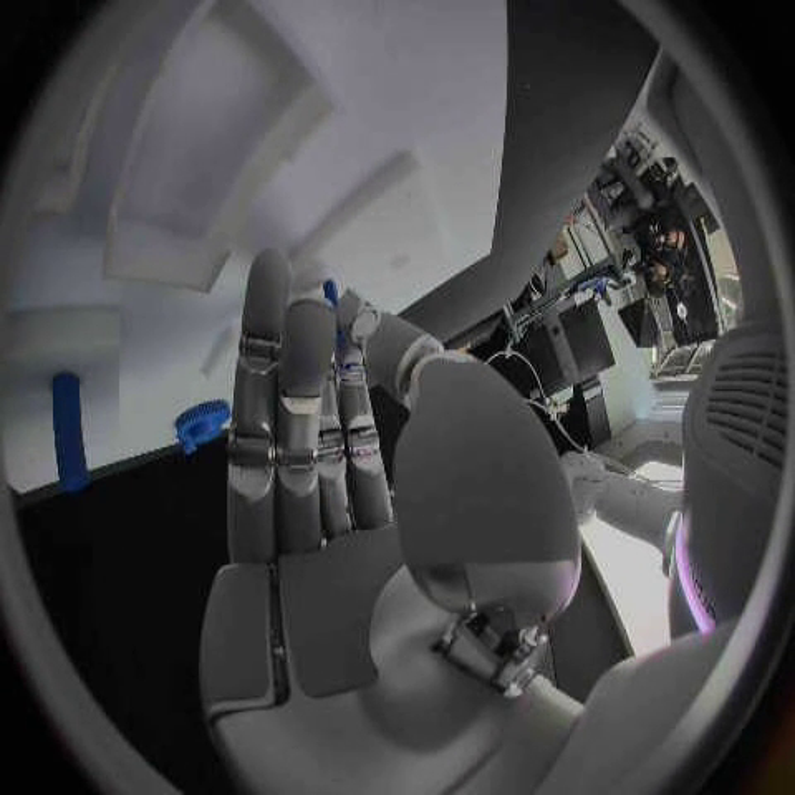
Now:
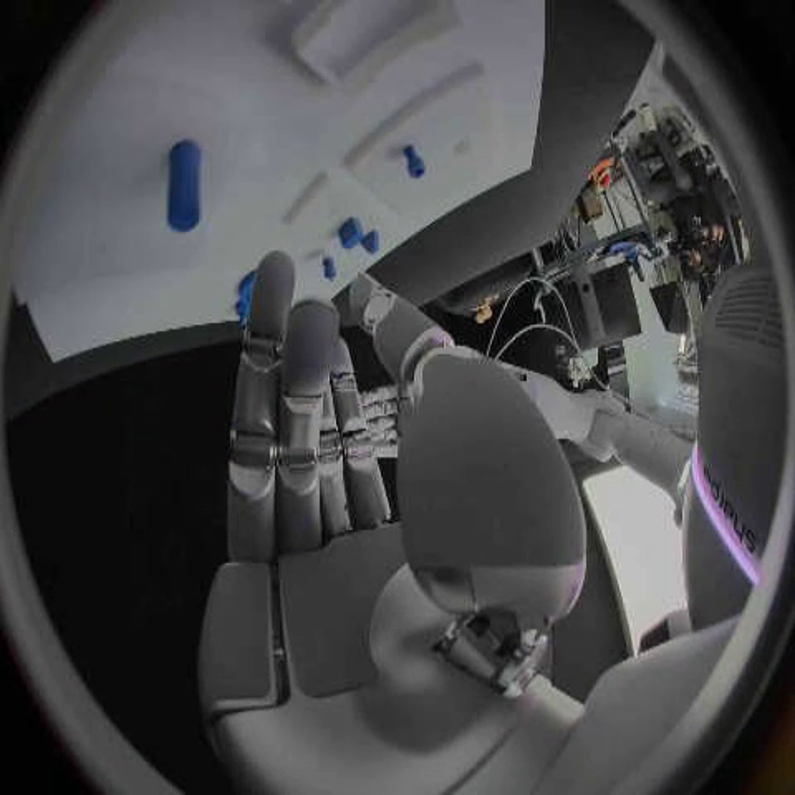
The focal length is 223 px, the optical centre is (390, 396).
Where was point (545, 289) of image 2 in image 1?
[516, 337]
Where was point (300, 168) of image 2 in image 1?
[199, 339]
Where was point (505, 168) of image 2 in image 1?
[459, 262]
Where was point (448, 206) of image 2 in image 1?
[395, 312]
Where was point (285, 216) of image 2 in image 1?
[203, 374]
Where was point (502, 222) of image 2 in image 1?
[463, 303]
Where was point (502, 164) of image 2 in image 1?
[454, 261]
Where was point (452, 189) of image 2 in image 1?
[396, 299]
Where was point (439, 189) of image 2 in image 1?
[380, 304]
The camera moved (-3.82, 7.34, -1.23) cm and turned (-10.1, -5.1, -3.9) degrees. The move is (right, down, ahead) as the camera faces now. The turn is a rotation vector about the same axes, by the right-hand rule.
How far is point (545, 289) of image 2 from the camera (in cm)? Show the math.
Same point in image 1: (516, 337)
Lens distortion: too large to triangulate
Depth by eye: about 93.0 cm
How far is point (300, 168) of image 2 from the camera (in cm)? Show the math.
Same point in image 1: (199, 339)
Lens distortion: too large to triangulate
Depth by eye: about 11.5 cm
